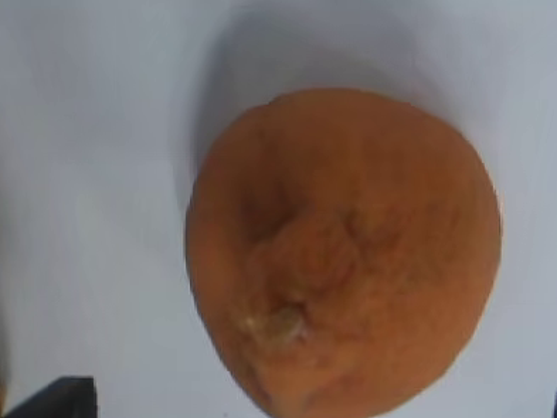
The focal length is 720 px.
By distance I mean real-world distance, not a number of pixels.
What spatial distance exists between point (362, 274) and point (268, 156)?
0.037 m

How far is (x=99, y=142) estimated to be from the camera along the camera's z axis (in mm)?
218

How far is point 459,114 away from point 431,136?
0.098ft

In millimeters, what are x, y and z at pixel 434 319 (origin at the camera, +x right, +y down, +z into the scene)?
(33, 23, 149)

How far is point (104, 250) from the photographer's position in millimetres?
228

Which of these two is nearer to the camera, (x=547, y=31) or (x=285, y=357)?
(x=285, y=357)

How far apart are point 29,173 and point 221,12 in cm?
7.8

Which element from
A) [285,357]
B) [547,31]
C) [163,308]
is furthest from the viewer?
[163,308]

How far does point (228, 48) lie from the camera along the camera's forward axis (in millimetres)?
201

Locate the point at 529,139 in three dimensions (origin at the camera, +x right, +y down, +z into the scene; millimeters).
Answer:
(66, -18, 188)

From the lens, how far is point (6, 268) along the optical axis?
0.238m

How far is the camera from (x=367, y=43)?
0.630 ft

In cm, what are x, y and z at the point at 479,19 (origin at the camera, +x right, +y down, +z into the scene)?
(5.1, -4.8, 18.4)

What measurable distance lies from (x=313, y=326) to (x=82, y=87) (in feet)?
0.372

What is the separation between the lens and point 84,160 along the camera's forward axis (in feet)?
0.725

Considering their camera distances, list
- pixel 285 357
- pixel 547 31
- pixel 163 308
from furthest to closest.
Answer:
pixel 163 308
pixel 547 31
pixel 285 357

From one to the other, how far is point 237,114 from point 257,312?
7.7 cm

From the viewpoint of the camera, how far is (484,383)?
210 millimetres

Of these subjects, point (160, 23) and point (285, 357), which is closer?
point (285, 357)

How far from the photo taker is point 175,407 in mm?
238

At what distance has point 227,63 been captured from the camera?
0.664 feet
